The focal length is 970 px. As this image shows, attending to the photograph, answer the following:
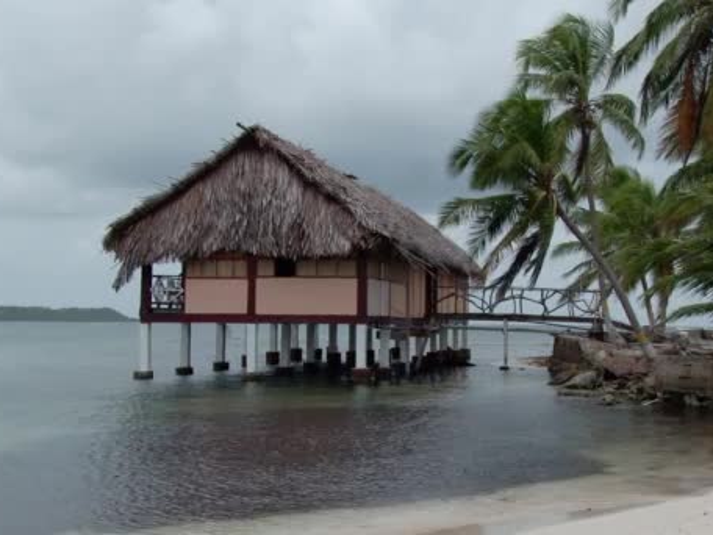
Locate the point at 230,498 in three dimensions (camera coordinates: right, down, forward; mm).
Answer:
(-1270, 2331, 9862)

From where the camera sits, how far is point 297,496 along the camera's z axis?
9.90m

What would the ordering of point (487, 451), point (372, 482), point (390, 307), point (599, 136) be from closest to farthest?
point (372, 482) → point (487, 451) → point (599, 136) → point (390, 307)

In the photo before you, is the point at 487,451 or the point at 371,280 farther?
the point at 371,280

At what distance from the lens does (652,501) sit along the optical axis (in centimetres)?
868

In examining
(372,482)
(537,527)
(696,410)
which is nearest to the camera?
(537,527)

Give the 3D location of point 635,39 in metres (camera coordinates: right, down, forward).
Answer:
(5.29, -4.32, 18.16)

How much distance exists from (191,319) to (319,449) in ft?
32.0

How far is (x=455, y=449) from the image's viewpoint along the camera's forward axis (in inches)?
506

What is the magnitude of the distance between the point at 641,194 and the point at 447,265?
220 inches

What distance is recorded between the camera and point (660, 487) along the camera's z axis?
9.48 meters

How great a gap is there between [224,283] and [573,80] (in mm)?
8892

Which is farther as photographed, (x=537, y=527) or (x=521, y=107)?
(x=521, y=107)

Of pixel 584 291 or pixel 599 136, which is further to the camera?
pixel 584 291

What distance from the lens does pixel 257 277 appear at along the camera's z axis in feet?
71.2

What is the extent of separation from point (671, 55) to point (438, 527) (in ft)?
39.7

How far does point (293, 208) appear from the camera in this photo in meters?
20.8

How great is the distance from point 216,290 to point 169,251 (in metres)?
1.39

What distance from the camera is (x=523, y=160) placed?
59.8ft

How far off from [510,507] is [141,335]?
1548 cm

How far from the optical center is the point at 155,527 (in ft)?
28.5

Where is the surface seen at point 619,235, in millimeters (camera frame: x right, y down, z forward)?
(7083, -862, 25750)

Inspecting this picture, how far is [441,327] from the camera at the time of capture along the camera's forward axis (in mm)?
26278
